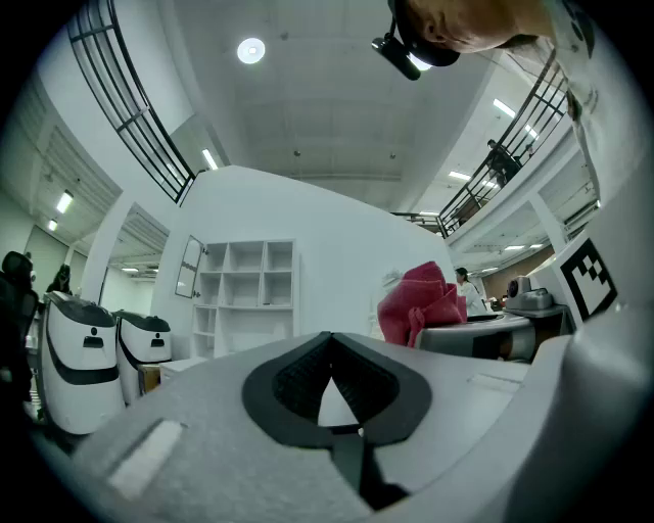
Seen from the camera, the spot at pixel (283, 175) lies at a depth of 4.63 metres.
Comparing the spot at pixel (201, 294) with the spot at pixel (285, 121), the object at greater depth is the spot at pixel (285, 121).
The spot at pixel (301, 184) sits 2.04 metres from the camera.
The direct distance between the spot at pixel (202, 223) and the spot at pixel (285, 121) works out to 3.36 metres.
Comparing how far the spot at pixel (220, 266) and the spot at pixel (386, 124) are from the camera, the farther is the spot at pixel (386, 124).
